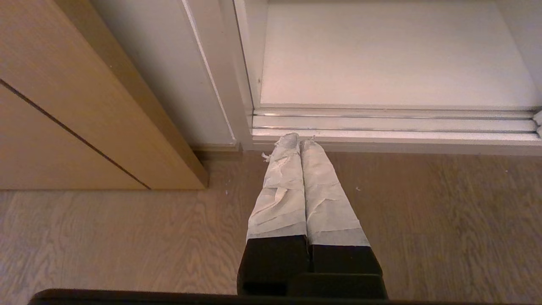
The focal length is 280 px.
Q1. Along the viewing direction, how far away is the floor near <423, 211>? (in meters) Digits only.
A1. 0.713

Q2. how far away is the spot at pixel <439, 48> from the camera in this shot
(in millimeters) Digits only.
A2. 852

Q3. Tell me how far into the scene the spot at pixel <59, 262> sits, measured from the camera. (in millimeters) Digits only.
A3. 705

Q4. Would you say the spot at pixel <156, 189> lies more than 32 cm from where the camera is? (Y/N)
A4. Y

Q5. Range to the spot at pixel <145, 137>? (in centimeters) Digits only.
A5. 48.6

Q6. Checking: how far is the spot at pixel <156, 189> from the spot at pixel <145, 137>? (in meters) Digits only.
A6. 0.328

